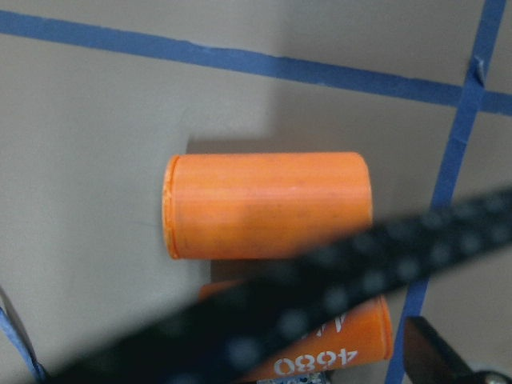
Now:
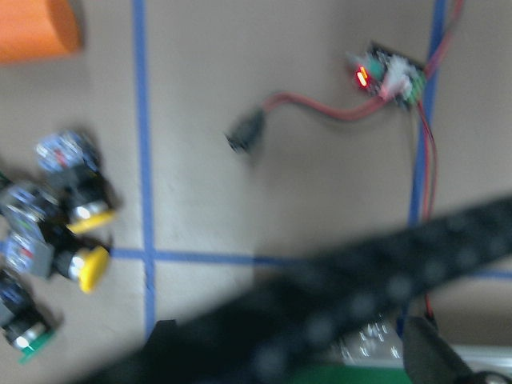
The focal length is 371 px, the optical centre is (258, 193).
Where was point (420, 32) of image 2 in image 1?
out of view
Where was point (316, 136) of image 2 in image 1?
out of view
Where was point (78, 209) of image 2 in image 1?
out of view
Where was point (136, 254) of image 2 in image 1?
out of view
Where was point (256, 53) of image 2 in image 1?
out of view
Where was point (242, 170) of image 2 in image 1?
out of view
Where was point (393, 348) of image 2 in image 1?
out of view
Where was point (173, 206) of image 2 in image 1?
out of view
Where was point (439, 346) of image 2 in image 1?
on the gripper
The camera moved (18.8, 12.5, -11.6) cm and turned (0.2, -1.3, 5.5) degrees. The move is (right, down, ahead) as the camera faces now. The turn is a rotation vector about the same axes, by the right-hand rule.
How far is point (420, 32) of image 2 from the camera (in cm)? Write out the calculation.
Match in image 1: out of view, so can't triangulate
Estimated depth ≈ 30.3 cm
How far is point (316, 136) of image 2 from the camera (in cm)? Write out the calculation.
Match in image 1: out of view, so can't triangulate
Estimated depth ≈ 32.1 cm
